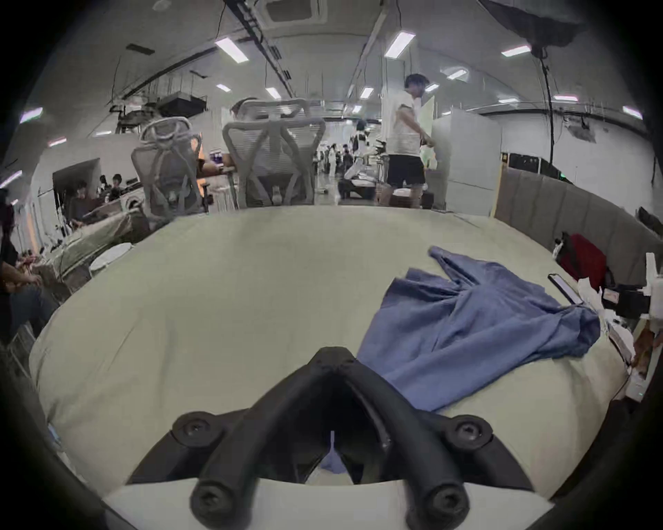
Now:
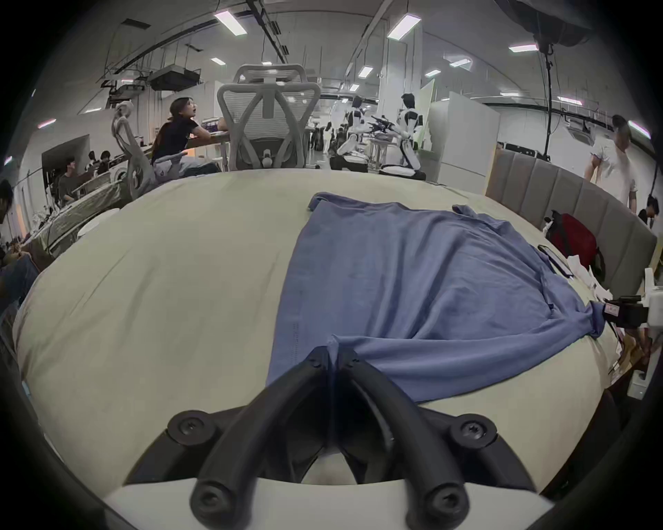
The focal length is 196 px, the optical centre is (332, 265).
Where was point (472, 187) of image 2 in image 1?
[481, 207]
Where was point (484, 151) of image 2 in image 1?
[490, 165]
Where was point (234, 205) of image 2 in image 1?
[247, 260]
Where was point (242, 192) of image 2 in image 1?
[254, 241]
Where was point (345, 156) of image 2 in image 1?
[353, 180]
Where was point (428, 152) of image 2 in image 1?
[434, 171]
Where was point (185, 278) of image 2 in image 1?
[210, 353]
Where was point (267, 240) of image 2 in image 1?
[282, 310]
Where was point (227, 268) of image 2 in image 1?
[248, 345]
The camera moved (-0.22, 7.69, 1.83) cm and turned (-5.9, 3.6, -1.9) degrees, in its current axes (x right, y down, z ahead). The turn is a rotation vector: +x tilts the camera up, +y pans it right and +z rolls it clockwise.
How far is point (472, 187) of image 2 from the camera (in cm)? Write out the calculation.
Same point in image 1: (481, 207)
Lens distortion: too large to triangulate
Estimated depth ≈ 256.3 cm
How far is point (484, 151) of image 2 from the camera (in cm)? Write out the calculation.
Same point in image 1: (490, 165)
Lens distortion: too large to triangulate
Estimated depth ≈ 216.0 cm
